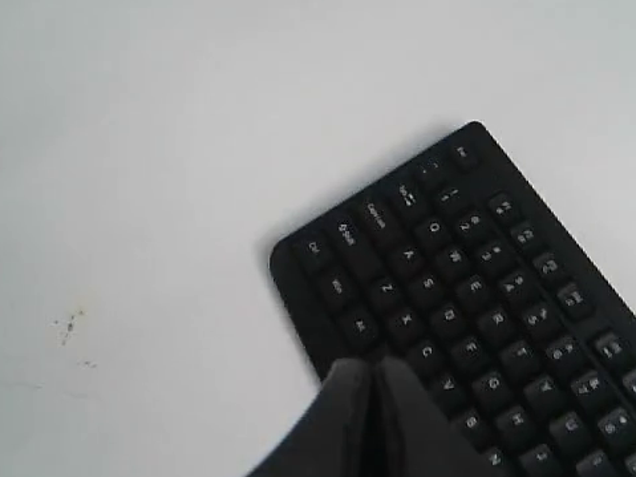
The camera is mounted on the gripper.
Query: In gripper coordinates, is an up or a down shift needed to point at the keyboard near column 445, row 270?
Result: Move down.
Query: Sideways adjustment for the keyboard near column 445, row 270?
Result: Best guess: 42 mm right.
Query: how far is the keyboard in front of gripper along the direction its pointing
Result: Around 200 mm to go.
